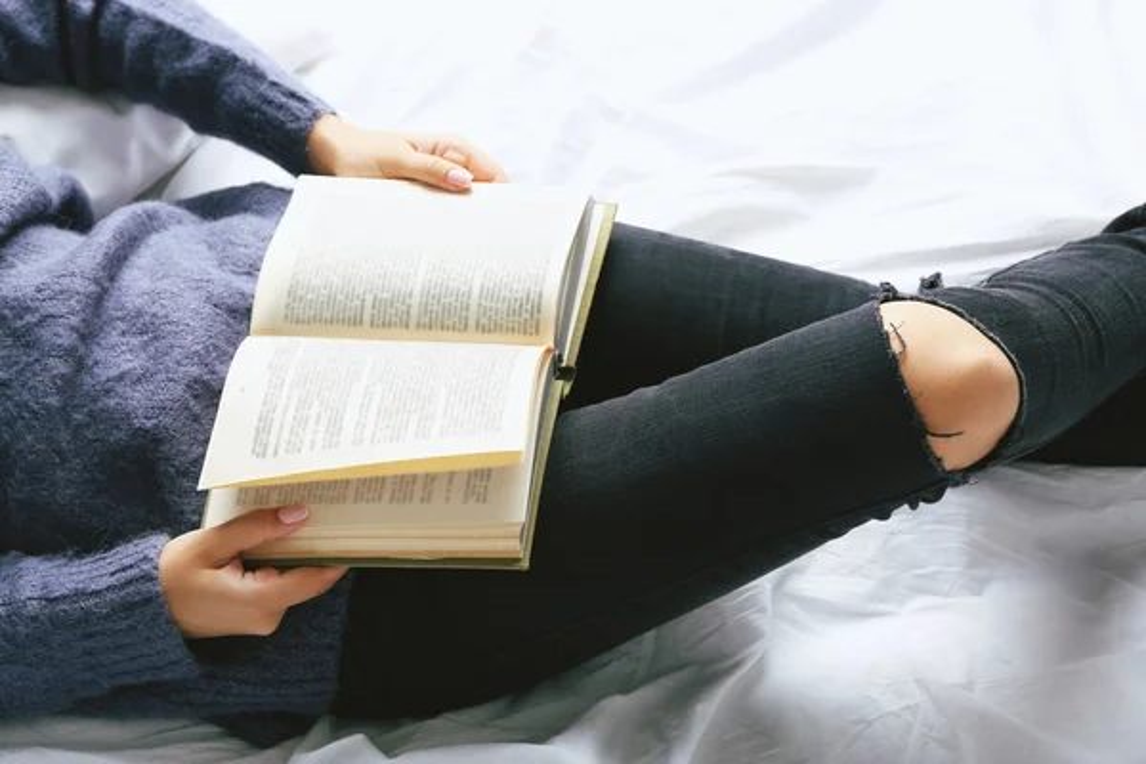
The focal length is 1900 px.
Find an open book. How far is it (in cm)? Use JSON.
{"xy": [405, 371], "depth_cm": 123.4}
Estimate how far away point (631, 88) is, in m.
1.676
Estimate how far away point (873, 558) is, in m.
1.393
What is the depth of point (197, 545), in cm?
123.7
